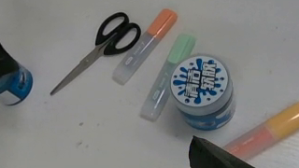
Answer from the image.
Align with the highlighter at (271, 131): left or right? right
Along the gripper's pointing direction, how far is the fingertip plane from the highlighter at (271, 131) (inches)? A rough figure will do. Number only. 6
